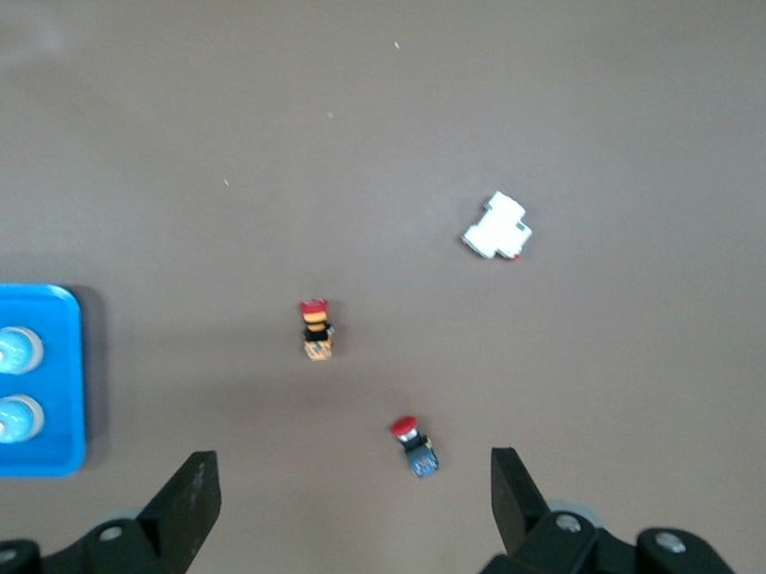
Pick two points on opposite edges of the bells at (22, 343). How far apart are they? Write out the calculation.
Real size ≈ 6.3 cm
Opposite edges: (22, 327), (22, 373)
Size in pixels = 373 − 327 = 46 px
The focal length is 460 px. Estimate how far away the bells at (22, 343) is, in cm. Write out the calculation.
Distance = focal length × real size / size in pixels = 460 × 6.3 / 46 = 63.0 cm
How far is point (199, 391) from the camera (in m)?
0.651
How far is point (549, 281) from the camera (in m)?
0.638
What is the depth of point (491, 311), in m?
0.642
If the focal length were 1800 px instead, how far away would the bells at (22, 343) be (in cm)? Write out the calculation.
Distance = focal length × real size / size in pixels = 1800 × 6.3 / 46 = 246.5 cm
